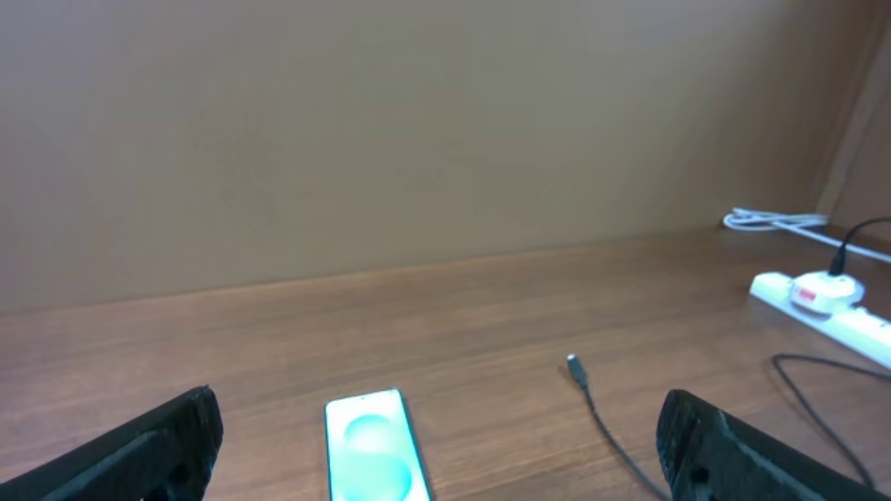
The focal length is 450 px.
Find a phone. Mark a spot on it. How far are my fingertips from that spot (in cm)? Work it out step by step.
Where the fingertips would meet: at (441, 411), depth ~ 9.5 cm
Phone: at (376, 465), depth ~ 34.3 cm
Forward = object depth - fingertip depth = 34.3 - 9.5 = 24.8 cm
Right of the fingertips ~ -5.2 cm
Down from the fingertips ~ 13.0 cm
Distance = sqrt(forward**2 + right**2 + down**2) = sqrt(24.8**2 + (-5.2)**2 + 13.0**2) = 28.5 cm
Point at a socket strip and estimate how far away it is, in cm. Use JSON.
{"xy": [855, 327], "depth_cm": 50.2}
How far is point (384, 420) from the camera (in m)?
0.38
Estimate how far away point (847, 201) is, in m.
0.85
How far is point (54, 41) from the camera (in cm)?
44.8
